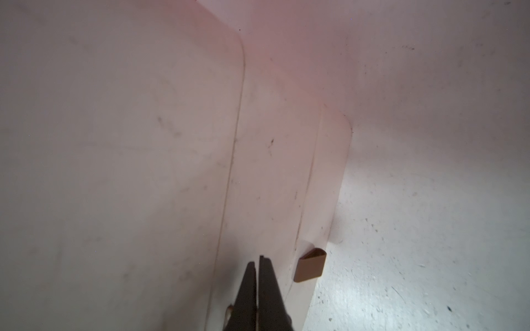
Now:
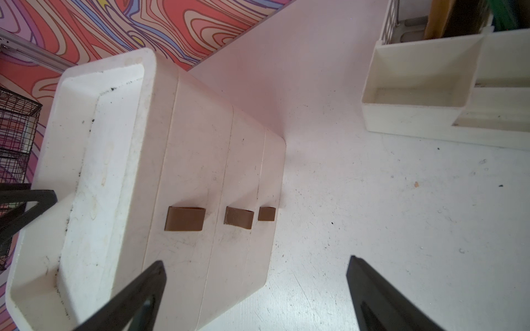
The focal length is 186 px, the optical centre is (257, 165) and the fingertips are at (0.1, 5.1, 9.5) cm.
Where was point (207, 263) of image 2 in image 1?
out of view
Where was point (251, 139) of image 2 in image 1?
[290, 133]
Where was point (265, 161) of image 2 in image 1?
[315, 176]
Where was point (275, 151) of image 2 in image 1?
[333, 149]
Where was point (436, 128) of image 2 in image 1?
out of view
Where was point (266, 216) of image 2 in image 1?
[308, 272]
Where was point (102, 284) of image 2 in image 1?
out of view
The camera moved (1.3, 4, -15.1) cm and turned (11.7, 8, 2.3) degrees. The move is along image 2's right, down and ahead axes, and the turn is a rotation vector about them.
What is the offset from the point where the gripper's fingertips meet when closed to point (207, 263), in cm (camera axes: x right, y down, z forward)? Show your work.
In image 1: out of view, so can't triangulate
Depth ≈ 20.7 cm
Right of the camera ≈ -5.5 cm
Down from the camera ≈ 10.2 cm
From the fingertips = (right, down, depth) − fingertips = (-5.5, 10.2, 20.7) − (0.1, 5.1, 9.5) = (-5.6, 5.1, 11.2) cm
Would the fingertips close on that exact spot? no
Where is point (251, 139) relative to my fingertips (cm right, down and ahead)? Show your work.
In image 1: (290, 133)
Lens distortion: small
Corrected for the turn = (290, 133) rotated by (-11.7, -8, -2.3) degrees = (263, 171)
Disparity in y = 171 − 139 = 32 px
Pixels from centre = 171 − 165 = 6 px
Depth = (focal length × move down − pixels from centre × move ahead) / disparity = (186 × 4 − 6 × (-15.1)) / 32 = (744 − (-90.6)) / 32 = 834.6 / 32 = 26.1 cm
Right of the camera ≈ -0.8 cm
Down from the camera ≈ -3.4 cm
From the fingertips = (right, down, depth) − fingertips = (-0.8, -3.4, 26.1) − (0.1, 5.1, 9.5) = (-0.9, -8.5, 16.6) cm
Would the fingertips close on that exact spot? no
